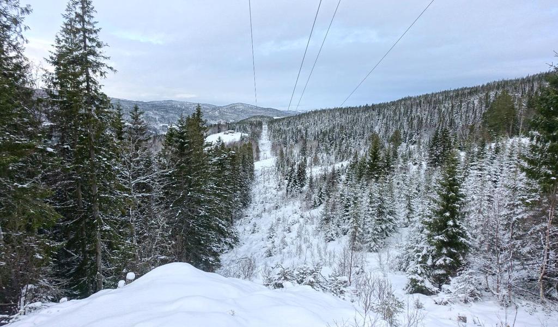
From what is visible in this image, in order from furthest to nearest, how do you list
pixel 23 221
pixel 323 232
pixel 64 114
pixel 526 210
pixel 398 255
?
1. pixel 323 232
2. pixel 398 255
3. pixel 526 210
4. pixel 64 114
5. pixel 23 221

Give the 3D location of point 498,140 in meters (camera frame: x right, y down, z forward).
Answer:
(49.53, -5.11, 51.06)

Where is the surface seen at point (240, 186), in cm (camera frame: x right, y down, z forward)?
(-711, 429, 4184)

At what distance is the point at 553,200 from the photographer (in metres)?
11.8

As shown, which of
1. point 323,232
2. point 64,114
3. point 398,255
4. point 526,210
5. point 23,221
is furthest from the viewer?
point 323,232

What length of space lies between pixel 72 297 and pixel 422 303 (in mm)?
17735

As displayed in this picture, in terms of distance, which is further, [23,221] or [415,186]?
[415,186]

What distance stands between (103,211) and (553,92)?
79.5 feet

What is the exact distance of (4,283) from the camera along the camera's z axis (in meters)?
6.45

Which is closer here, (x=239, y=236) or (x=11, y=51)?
(x=11, y=51)

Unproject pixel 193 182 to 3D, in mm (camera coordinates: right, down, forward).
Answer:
(-6684, 1464, 17609)

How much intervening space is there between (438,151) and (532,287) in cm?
4491

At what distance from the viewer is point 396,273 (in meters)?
20.0

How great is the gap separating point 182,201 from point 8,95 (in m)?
11.3

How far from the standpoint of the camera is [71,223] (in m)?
10.7

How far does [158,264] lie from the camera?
43.3 ft

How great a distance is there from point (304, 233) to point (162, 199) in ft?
70.8

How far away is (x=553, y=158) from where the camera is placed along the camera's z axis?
1215 cm

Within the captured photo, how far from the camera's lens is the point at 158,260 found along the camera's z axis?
43.0ft

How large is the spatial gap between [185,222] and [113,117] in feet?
28.9

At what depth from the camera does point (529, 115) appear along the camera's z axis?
68.4 m

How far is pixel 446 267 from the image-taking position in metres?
14.8
